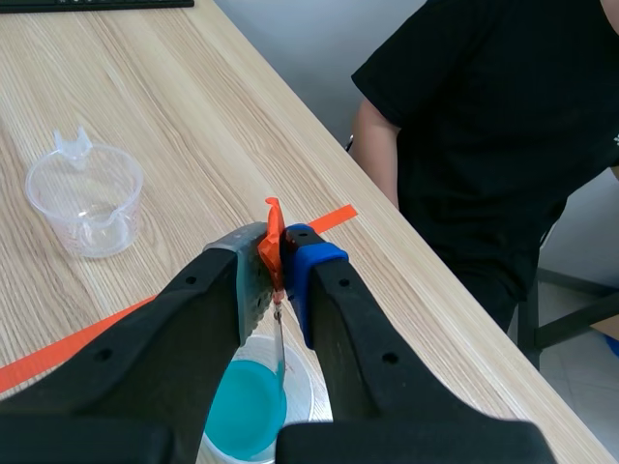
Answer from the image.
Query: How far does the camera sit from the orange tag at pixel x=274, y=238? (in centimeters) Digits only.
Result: 11.6
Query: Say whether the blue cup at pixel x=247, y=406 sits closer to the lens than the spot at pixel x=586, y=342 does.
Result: yes
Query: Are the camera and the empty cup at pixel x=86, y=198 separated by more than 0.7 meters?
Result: no
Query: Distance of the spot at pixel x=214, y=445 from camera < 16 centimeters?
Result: no
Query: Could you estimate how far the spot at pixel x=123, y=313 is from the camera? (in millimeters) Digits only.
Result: 371
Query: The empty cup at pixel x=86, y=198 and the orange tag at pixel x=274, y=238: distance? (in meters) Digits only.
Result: 0.396
